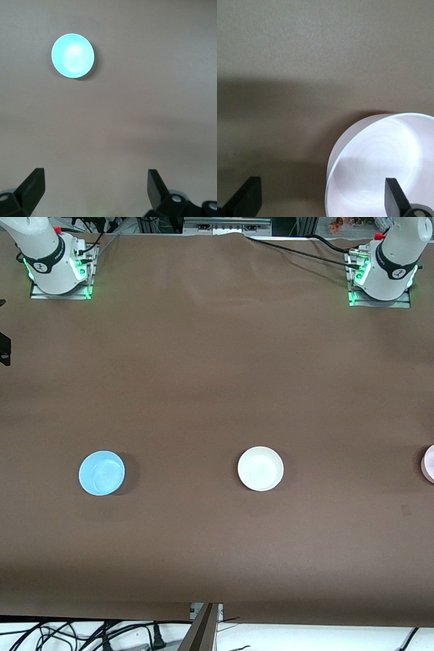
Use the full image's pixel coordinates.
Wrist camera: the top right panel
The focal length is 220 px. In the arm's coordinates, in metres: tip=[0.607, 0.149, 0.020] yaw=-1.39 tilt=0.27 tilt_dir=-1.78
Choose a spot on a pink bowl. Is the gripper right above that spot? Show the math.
Pink bowl: at (404, 154)
Spot straight below the gripper: (323, 183)
Offset right in the picture ≈ 0.082 m
Offset up in the picture ≈ -0.001 m
Picture right, in the arm's axes = (cos(yaw), sin(yaw)) = (cos(-1.39), sin(-1.39)) = (0.180, -0.984)
Picture up, in the arm's axes = (-sin(yaw), cos(yaw)) = (0.984, 0.180)
Move = offset right * picture right + offset up * picture up = 0.082 * (0.180, -0.984) + (-0.001) * (0.984, 0.180) = (0.014, -0.081) m
New position = tip + move = (0.607, 0.149) + (0.014, -0.081) = (0.621, 0.068) m
Distance to move = sqrt(0.014^2 + (-0.081)^2) = 0.082 m
Lined up (within 0.02 m)? 0.082 >= 0.02, so no
